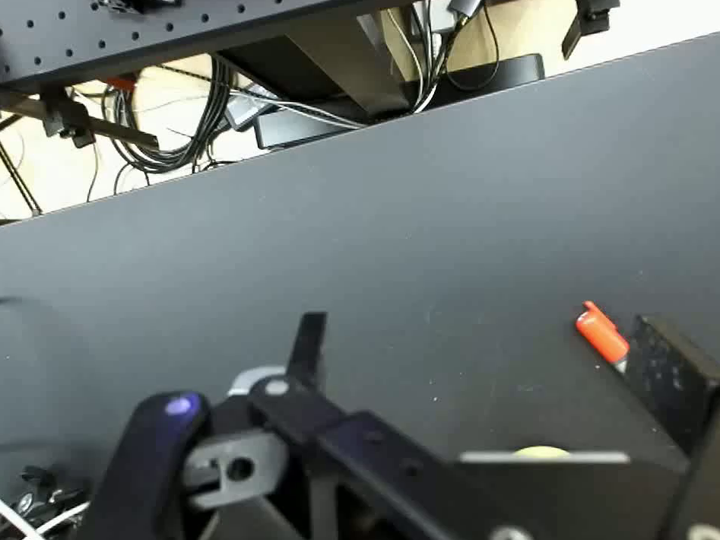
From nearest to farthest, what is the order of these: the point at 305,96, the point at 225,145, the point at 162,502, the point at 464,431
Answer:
the point at 162,502, the point at 464,431, the point at 305,96, the point at 225,145

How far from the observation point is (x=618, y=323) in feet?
1.294

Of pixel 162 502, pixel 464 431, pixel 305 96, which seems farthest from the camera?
pixel 305 96

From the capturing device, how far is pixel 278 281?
1.453ft

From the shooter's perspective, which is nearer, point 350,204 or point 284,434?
point 284,434

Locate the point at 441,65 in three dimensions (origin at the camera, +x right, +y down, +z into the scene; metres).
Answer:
(0.174, -0.439, 1.190)

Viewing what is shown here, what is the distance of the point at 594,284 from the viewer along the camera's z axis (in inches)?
15.54

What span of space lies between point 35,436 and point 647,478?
54.4 centimetres

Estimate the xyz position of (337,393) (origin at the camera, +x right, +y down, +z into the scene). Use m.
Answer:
(-0.017, 0.098, 0.443)

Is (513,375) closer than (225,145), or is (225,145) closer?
(513,375)

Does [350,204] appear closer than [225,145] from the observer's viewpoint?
Yes

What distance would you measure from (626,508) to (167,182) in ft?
1.417

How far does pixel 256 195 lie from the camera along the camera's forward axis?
0.441 metres

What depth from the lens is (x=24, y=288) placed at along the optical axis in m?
0.491

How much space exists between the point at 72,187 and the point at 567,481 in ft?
5.523

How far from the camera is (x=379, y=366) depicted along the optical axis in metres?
0.433

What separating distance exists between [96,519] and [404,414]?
1.204 ft

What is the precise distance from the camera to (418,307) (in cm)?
42.3

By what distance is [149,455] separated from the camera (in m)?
0.095

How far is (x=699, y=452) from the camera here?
8.8cm

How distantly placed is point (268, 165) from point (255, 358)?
155mm

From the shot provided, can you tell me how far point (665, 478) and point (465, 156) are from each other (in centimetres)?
33.7

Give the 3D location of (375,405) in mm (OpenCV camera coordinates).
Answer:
(13, 107, 437)
